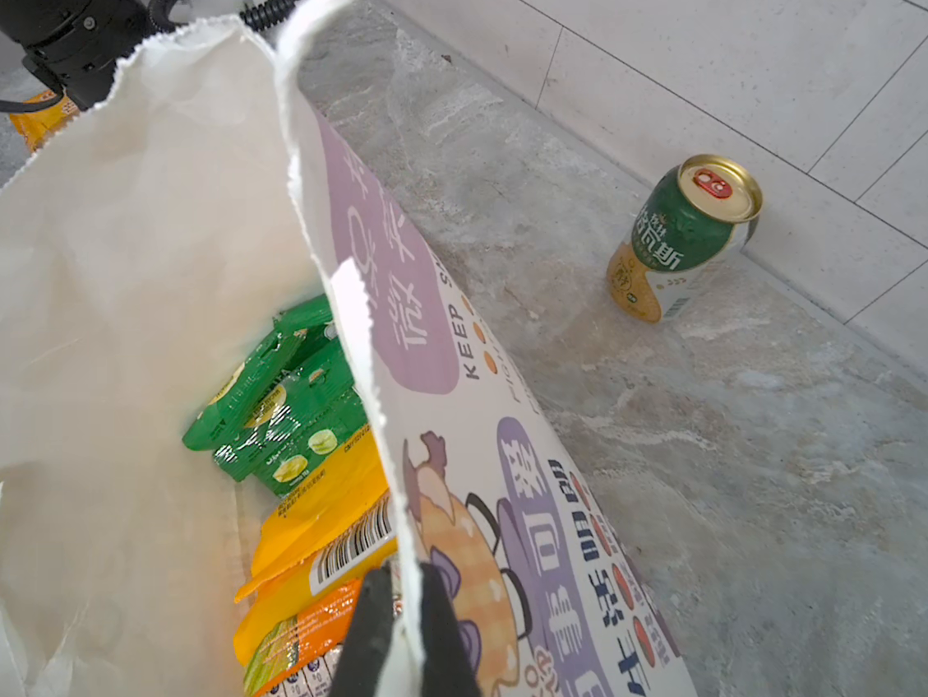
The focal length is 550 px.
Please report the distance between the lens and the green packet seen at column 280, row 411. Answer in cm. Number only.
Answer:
32.4
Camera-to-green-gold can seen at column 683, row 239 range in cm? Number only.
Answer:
35.7
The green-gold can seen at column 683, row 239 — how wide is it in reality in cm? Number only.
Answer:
5.4
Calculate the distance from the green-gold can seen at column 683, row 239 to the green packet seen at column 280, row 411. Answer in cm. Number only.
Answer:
27.3
